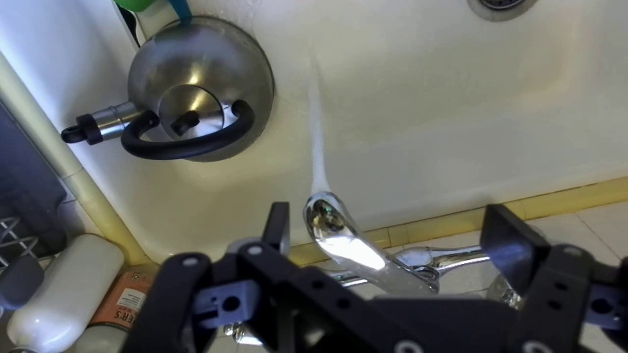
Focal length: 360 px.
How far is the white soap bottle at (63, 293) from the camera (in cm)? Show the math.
Real size ≈ 6.4 cm
Opposite edges: (44, 279), (91, 315)
Size in the image = √((91 - 44)² + (315 - 279)²) = 59 px
Distance = focal length × real size / size in the image = 360 × 6.4 / 59 = 39.1 cm
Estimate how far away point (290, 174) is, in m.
0.609
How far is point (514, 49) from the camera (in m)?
0.524
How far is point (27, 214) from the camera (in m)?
0.413
